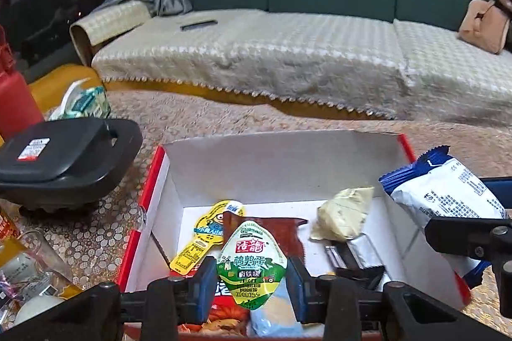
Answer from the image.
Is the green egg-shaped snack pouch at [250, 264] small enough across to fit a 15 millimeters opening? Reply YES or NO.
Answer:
NO
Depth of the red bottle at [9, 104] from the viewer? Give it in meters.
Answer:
approx. 0.44 meters
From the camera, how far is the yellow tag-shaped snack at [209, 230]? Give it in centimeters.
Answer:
approx. 37 centimeters
